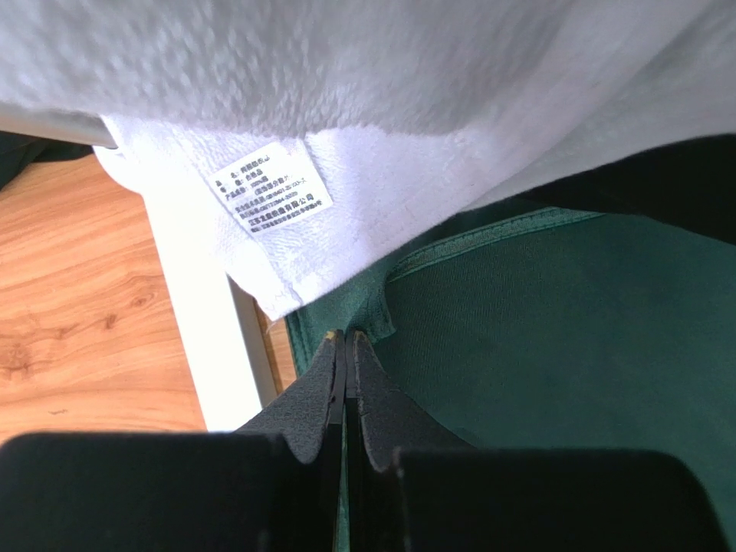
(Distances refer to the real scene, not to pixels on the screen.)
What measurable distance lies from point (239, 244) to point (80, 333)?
0.464 feet

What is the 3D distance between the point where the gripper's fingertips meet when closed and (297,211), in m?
0.045

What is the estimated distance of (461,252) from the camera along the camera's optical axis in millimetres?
210

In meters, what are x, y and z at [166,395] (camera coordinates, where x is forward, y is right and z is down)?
(0.246, -0.102, 0.060)

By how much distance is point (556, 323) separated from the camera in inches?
8.14

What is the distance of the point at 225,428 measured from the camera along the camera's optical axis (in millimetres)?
217

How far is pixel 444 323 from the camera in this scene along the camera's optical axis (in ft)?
0.704

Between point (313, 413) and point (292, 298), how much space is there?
9.4cm

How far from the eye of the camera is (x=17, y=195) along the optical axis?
0.809 feet

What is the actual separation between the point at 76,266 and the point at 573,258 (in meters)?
0.234

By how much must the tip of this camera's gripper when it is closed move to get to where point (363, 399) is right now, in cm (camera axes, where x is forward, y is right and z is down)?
(-5.7, 0.6, 0.2)

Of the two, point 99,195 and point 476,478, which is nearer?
point 476,478

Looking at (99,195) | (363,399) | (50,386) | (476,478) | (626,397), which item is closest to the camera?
(476,478)

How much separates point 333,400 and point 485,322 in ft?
0.432

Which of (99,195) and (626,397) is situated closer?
(626,397)

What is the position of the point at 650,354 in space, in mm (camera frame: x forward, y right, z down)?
(203, 113, 32)

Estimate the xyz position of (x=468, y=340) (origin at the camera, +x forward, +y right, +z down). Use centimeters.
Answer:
(21.4, 4.2, 2.7)

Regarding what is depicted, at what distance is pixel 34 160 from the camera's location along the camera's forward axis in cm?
23.6

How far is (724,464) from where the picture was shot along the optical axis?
0.202m

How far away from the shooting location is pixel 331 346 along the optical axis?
127 mm

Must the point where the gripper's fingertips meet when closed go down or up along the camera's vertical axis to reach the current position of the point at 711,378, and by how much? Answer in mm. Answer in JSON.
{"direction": "down", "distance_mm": 20}

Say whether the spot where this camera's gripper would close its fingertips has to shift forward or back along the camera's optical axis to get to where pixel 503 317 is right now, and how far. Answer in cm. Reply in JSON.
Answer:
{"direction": "forward", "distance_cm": 6.1}

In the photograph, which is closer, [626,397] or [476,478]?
[476,478]

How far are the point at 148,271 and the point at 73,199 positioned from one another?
0.173 ft

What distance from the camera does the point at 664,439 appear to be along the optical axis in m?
0.206

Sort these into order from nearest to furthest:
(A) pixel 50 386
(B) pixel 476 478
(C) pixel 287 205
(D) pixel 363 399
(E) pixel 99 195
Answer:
(B) pixel 476 478
(D) pixel 363 399
(C) pixel 287 205
(E) pixel 99 195
(A) pixel 50 386

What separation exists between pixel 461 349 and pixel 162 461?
0.192 m
